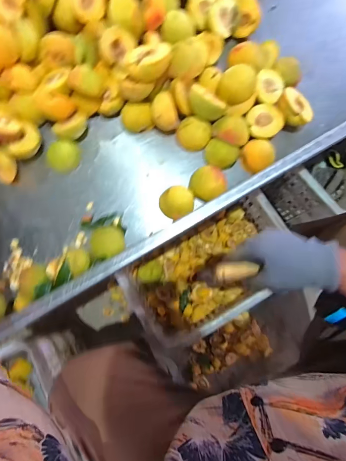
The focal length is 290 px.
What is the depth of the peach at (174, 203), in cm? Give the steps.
Edge pixels: (158, 203), (194, 203)
Physical span ~ 6.0 cm
Apparent span = 194 - 158 = 36 px
Depth = focal length * physical span / apparent span = 290 * 6.0 / 36 = 48.3 cm
